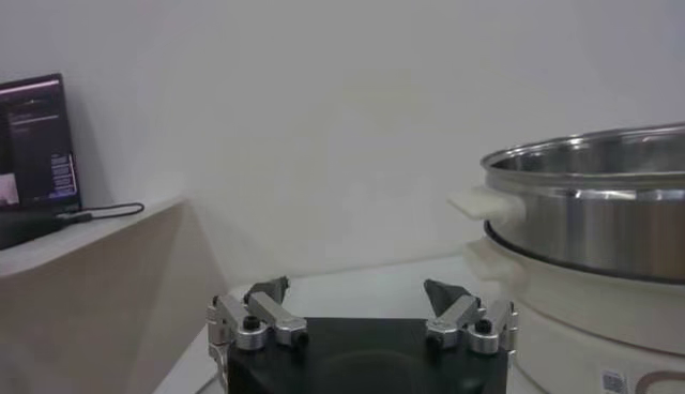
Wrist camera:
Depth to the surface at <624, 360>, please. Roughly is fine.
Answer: 256 mm
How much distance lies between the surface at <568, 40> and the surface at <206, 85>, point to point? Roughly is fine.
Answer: 651 mm
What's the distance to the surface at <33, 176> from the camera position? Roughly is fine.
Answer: 670 mm
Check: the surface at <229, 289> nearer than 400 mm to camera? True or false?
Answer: false
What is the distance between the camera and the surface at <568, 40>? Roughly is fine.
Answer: 600 mm
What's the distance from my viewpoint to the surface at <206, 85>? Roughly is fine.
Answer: 662 mm
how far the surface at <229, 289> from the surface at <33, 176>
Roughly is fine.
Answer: 430 mm
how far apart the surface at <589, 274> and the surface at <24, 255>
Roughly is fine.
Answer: 537 mm
